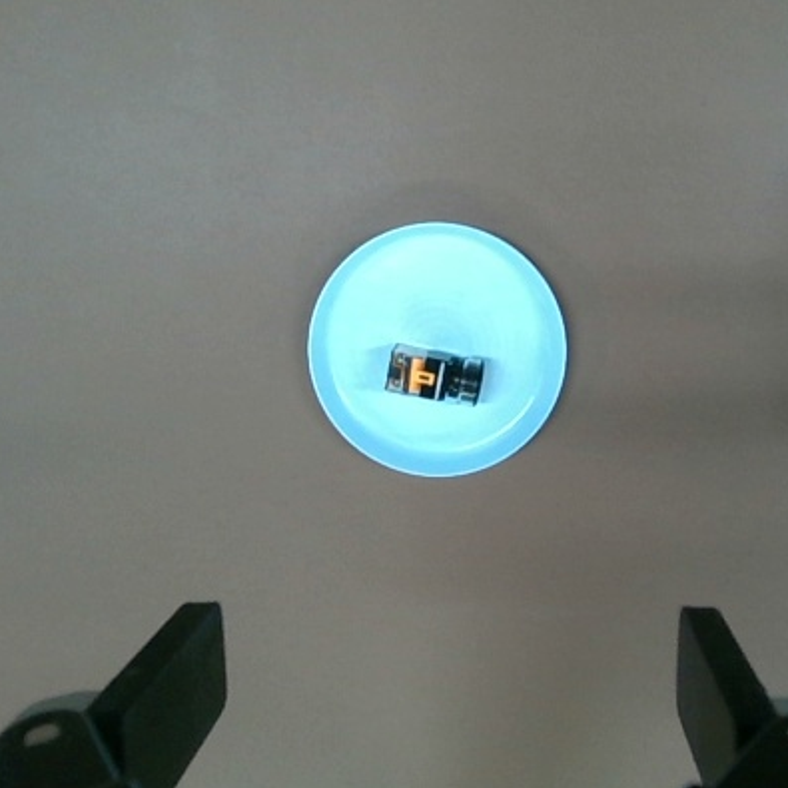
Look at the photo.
The camera sees the blue plate @ column 445, row 288 at a depth of 56.4 cm.
The side-to-side move that centers the gripper on the blue plate @ column 445, row 288 is 2.9 cm left.
According to the wrist camera, the blue plate @ column 445, row 288 sits relative to the claw's center line at 7.7 cm up.
